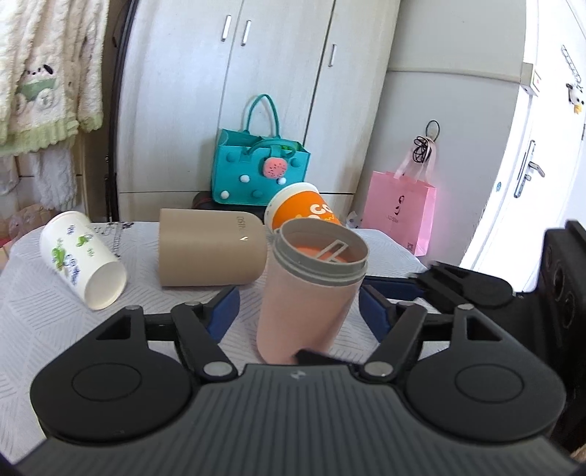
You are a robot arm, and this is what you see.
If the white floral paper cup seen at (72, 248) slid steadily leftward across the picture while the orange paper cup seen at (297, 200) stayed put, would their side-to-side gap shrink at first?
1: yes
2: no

2

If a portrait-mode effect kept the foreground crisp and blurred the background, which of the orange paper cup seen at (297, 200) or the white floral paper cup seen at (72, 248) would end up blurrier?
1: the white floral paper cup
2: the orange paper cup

2

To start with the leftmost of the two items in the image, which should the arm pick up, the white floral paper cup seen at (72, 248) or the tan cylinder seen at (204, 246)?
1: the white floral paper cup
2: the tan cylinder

1

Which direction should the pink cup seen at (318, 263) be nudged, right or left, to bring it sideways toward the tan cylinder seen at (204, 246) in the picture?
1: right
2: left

2

